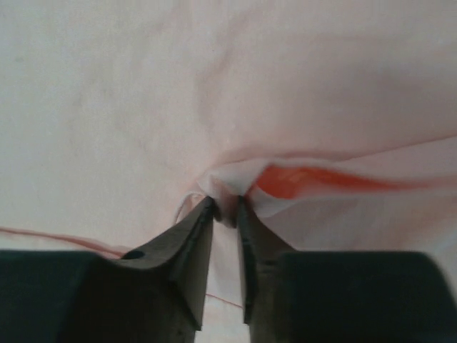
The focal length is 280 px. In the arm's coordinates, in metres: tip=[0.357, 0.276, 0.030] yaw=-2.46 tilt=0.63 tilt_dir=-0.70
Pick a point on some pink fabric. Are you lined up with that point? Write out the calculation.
Pink fabric: at (107, 107)
Spot straight below the gripper: (224, 203)
Gap right in the picture ≈ -0.069 m
Gap up in the picture ≈ 0.050 m
Picture right, in the arm's axes = (cos(yaw), sin(yaw)) = (cos(-2.46), sin(-2.46)) = (-0.777, -0.630)
Picture up, in the arm's axes = (-sin(yaw), cos(yaw)) = (0.630, -0.777)
Move = gap right · picture right + gap up · picture up = -0.069 · (-0.777, -0.630) + 0.050 · (0.630, -0.777) = (0.085, 0.005) m
Goal = tip + move = (0.357, 0.276) + (0.085, 0.005) = (0.442, 0.281) m
Distance to move = √(0.085² + 0.005²) = 0.085 m
Lined up (within 0.02 m)? 0.085 ≥ 0.02, so no
